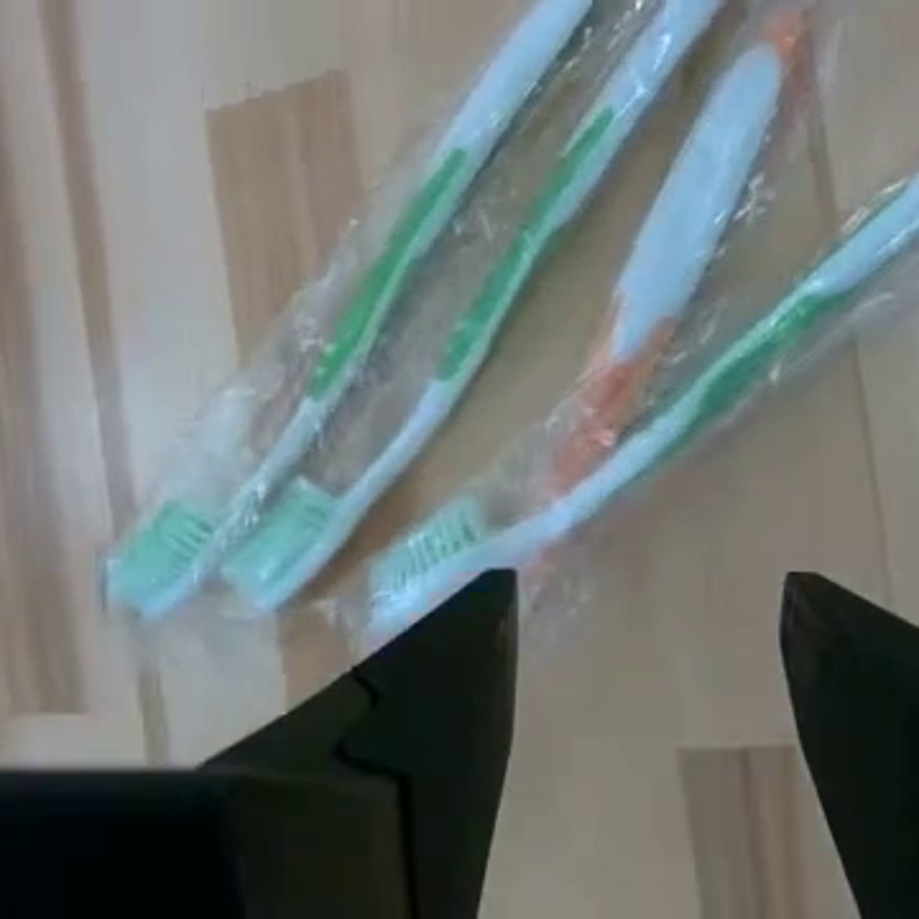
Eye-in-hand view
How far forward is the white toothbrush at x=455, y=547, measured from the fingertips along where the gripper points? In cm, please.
The white toothbrush at x=455, y=547: 5.0 cm.
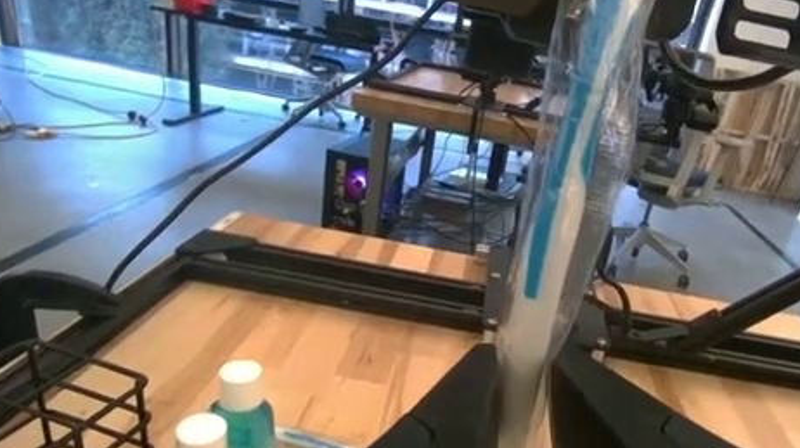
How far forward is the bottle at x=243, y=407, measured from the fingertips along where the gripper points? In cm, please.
The bottle at x=243, y=407: 16.4 cm.
